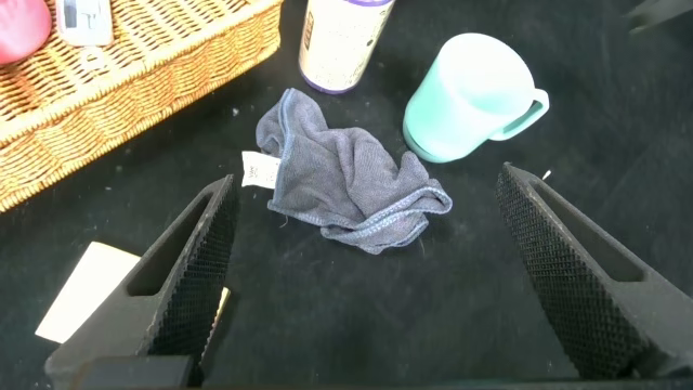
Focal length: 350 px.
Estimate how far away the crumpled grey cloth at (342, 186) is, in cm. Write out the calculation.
Physical size ≈ 8.5 cm
Opposite edges: (319, 229), (372, 134)
Apparent size = √((372 − 319)² + (229 − 134)²) = 109 px
Depth = focal length × physical size ÷ apparent size = 350 × 8.5 ÷ 109 = 27.3 cm
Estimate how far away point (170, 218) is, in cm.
26.5
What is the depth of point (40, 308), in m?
0.227
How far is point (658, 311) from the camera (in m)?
0.068
